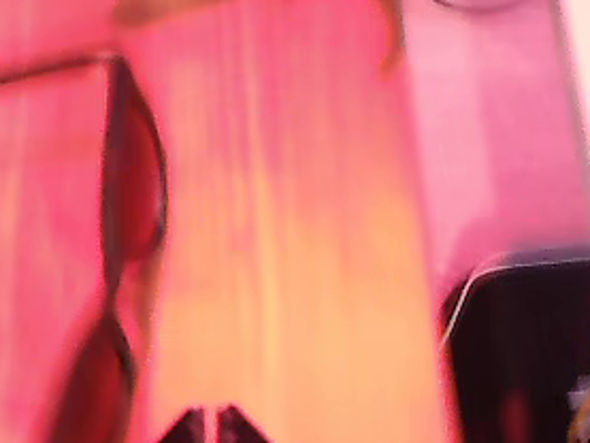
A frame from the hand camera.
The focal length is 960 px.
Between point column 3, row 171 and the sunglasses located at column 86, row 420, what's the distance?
9.4cm
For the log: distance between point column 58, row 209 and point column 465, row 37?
14.8cm
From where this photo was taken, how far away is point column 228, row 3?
34.0cm
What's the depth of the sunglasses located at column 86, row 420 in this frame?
29.1cm
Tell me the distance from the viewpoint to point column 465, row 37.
33.3cm
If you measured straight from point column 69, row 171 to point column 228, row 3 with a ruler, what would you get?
8.2cm
